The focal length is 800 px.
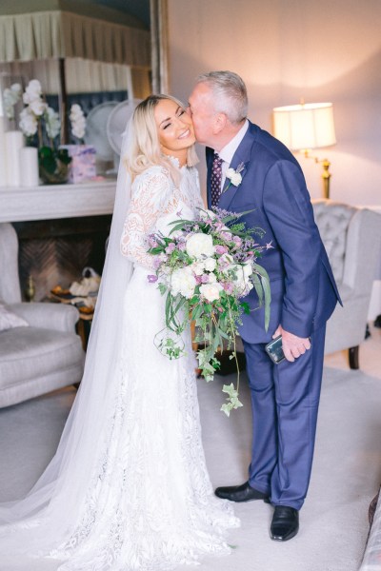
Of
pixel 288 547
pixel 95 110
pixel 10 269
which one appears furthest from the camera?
pixel 95 110

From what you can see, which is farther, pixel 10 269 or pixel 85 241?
pixel 85 241

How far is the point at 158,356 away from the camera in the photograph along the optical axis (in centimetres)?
342

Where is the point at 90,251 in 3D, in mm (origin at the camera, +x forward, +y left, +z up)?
(6914, 865, 291)

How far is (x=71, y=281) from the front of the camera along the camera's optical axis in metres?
6.87

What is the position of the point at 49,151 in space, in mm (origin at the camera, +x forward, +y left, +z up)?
(6340, 1116, 1056)

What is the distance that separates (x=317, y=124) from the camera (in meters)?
6.68

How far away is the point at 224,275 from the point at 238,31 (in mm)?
4717

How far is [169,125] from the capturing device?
3289 mm

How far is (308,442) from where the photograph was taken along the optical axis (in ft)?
11.5

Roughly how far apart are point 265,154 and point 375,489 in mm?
1757

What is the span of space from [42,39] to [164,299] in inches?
143

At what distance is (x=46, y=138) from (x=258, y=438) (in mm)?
3584

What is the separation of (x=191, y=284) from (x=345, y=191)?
4.79 m

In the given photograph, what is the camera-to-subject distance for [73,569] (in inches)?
126

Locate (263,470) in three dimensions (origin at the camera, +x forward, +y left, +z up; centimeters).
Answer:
(378, -34, -87)

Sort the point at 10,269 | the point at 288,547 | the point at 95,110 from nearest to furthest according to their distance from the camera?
1. the point at 288,547
2. the point at 10,269
3. the point at 95,110

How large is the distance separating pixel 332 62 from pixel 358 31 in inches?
13.3

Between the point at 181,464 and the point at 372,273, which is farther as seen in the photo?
the point at 372,273

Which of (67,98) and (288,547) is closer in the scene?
(288,547)

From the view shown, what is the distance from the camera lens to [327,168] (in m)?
7.07

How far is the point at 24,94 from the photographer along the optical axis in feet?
20.4

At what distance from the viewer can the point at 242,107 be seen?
3.28 metres
